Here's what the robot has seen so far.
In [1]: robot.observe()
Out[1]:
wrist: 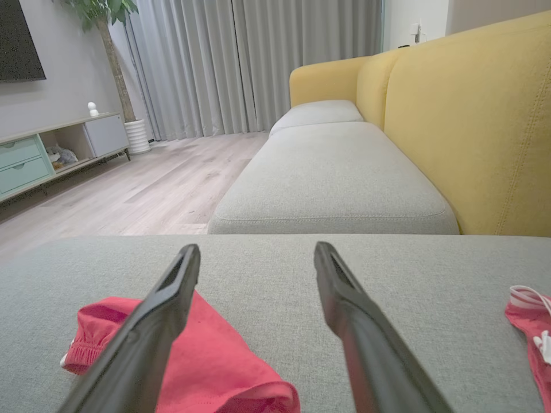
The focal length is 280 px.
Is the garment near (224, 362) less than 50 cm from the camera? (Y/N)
Y

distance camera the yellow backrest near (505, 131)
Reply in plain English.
The yellow backrest near (505, 131) lies at roughly 51.7 cm from the camera.

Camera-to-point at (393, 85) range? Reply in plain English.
Seen from the camera, the point at (393, 85) lies at a depth of 138.1 cm.

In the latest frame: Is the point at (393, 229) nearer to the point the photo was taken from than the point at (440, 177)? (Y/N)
Y

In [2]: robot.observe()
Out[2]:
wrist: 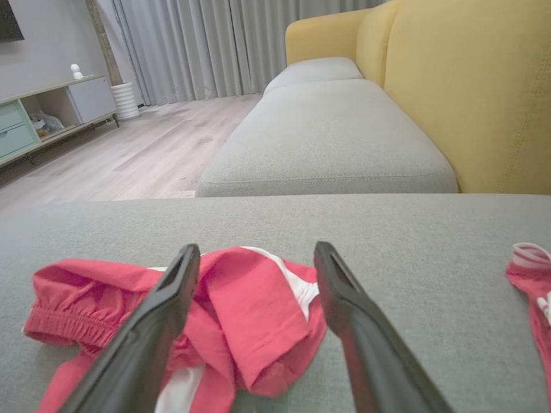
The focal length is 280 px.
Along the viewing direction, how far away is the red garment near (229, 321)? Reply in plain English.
The camera is separated from the red garment near (229, 321) by 19.9 cm.

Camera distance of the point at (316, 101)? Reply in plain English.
The point at (316, 101) sits 107.6 cm from the camera.

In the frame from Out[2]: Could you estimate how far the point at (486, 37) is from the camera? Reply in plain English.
Measured from the camera, the point at (486, 37) is 54.6 cm away.

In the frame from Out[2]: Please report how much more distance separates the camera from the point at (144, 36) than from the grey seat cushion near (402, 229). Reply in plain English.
Behind the grey seat cushion near (402, 229), at a greater camera distance, sits the point at (144, 36), by 309.0 cm.

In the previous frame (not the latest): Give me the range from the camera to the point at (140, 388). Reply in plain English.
The image puts the point at (140, 388) at a depth of 5.8 cm.

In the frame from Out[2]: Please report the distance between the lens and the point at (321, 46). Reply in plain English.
The camera sees the point at (321, 46) at a depth of 262.3 cm.

